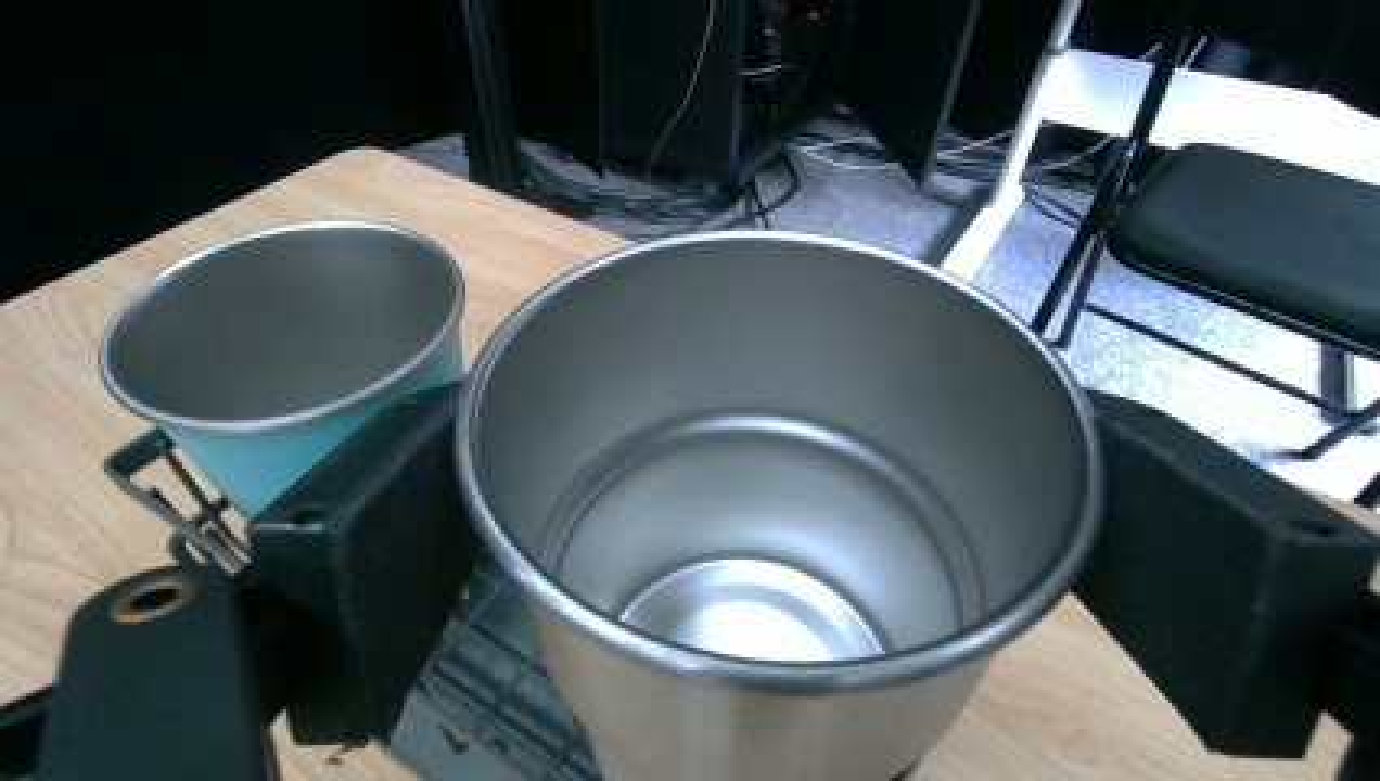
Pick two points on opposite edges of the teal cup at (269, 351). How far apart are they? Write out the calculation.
Physical span ≈ 8.3 cm
Opposite edges: (160, 425), (430, 244)
Span in the image = √((430 − 160)² + (425 − 244)²) = 325 px
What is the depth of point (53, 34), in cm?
105.5
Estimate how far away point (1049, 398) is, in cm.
8.7
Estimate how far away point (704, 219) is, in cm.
169.3
